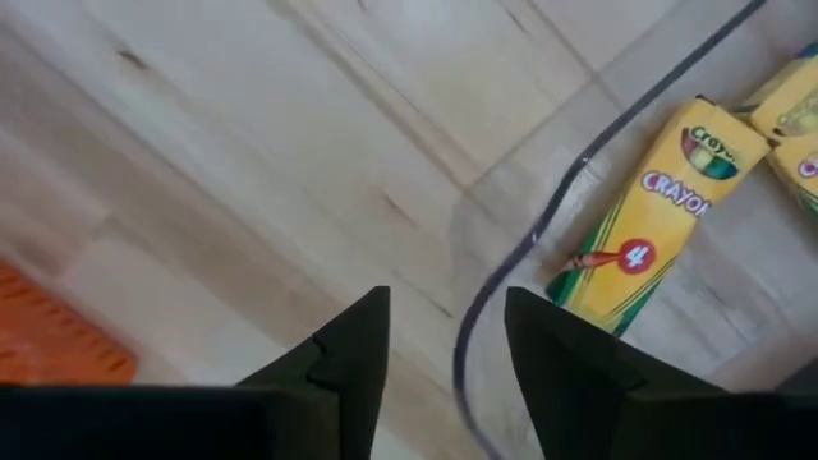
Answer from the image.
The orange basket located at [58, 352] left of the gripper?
Yep
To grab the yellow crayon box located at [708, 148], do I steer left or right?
right
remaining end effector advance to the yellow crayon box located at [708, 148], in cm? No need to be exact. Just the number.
7
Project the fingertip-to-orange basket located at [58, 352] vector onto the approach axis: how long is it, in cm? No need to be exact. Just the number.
4
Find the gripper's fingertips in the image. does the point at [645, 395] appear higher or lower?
Lower
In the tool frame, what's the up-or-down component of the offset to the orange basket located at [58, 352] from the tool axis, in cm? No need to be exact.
down 5
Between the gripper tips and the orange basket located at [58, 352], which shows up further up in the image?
The gripper tips
